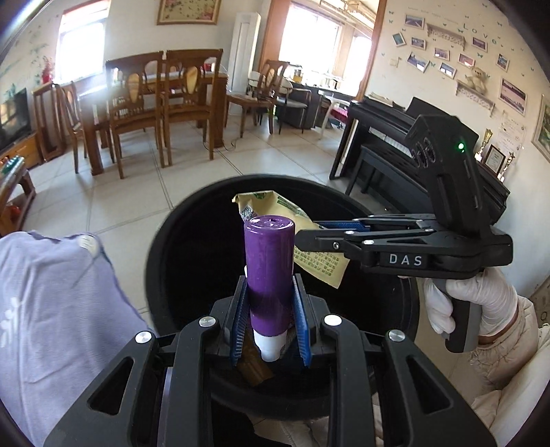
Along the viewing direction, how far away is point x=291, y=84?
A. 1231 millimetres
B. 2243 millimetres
B.
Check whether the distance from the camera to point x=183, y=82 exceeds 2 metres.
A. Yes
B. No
B.
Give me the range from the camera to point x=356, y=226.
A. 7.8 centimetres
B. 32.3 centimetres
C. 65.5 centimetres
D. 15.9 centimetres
D.
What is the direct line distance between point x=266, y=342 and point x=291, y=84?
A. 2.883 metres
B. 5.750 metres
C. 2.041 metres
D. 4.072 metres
A.
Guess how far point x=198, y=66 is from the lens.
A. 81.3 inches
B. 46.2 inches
B.
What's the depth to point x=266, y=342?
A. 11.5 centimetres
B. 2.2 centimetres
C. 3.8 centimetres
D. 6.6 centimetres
A.
